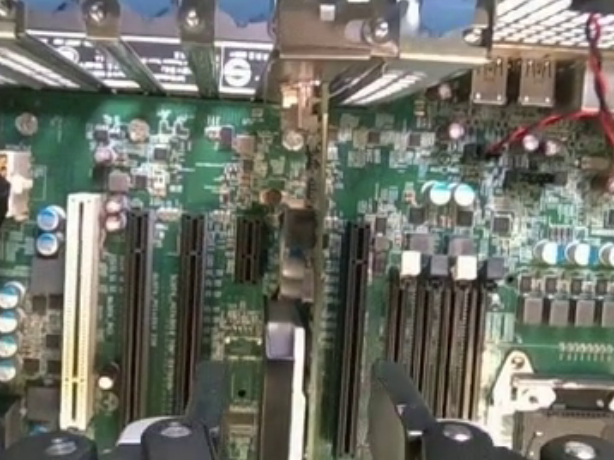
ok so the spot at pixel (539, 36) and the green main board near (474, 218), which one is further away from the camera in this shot The green main board near (474, 218) is further away.
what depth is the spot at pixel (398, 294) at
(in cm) About 26.1 centimeters from the camera.
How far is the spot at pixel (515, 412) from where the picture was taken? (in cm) Roughly 27.4 centimeters from the viewpoint.
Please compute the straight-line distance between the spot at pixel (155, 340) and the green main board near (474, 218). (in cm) That's roughly 13.1 centimeters.
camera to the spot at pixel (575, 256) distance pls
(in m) Roughly 0.265 meters.
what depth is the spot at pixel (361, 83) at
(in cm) Maybe 18.5 centimeters.
